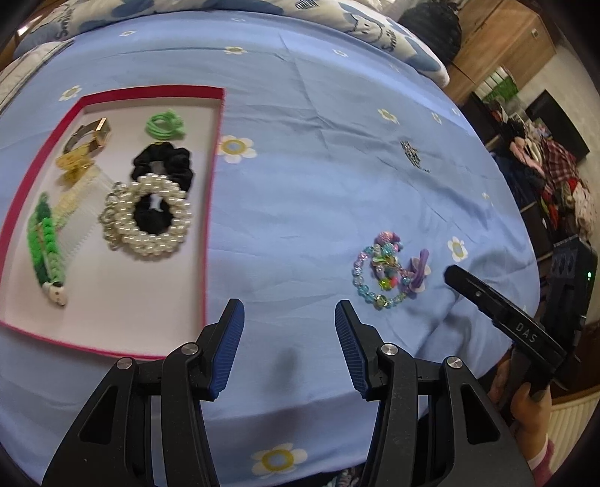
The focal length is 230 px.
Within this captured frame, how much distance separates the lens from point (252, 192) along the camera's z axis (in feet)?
0.68

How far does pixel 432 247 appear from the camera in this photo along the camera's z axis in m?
0.26

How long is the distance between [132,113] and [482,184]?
75.0cm

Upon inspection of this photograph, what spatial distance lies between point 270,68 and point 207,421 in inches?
18.85

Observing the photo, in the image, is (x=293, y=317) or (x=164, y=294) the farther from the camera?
(x=293, y=317)

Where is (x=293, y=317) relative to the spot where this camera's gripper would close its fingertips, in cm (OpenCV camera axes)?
(0.3, 1.8, 3.7)

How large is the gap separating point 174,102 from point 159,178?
6.61 inches

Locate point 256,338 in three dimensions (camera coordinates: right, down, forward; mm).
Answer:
(-23, 65, 153)

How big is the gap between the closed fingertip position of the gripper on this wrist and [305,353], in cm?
5.3

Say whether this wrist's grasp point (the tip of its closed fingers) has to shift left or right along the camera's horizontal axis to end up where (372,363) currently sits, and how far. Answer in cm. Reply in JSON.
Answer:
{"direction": "right", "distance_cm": 3.0}

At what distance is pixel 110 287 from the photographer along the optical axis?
0.13 meters

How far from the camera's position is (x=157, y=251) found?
146 millimetres

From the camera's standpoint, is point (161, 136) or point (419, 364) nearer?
point (419, 364)

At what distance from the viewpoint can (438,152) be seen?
40.2 centimetres

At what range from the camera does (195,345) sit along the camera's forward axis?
0.252 feet

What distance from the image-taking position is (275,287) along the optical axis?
0.17 m

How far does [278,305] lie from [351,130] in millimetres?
275

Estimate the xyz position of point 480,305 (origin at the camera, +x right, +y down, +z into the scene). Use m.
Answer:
(0.158, 0.049, 0.138)

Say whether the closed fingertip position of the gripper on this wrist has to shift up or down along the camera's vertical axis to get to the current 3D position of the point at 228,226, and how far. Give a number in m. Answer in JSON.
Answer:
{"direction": "up", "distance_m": 0.051}

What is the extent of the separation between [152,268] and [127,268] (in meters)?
0.02

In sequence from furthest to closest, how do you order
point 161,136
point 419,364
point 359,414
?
point 161,136 > point 359,414 > point 419,364

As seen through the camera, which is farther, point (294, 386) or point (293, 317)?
point (293, 317)

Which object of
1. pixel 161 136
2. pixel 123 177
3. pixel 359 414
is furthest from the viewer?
pixel 161 136

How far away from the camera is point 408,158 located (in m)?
0.34

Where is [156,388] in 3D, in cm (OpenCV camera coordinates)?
(-4.7, 5.1, 6.1)

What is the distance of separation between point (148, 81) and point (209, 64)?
0.11 m

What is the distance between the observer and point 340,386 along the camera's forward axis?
151 millimetres
